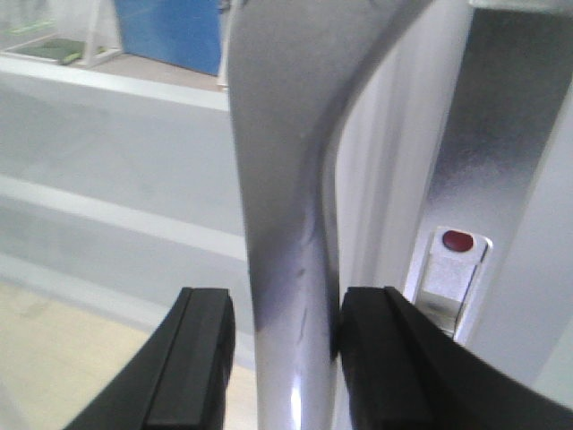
> How far back from the lens is the point at (318, 318) in centimetres?
9.9cm
> I'd like to know the distance between the point at (318, 318) and the point at (238, 74). I need it in centimetres.
5.6cm
> How far is the point at (390, 313) from where the picture was taken in centimetres?
9.5cm
> Which is more close to camera, the point at (273, 46) or the point at (259, 288)?
the point at (273, 46)
> What's the depth of the point at (238, 74) in this frame in centimetres?
7.3cm
> Camera distance of the point at (324, 328) in centimetres?
10.1cm
> the depth at the point at (354, 198) in centimetres?
21.8cm
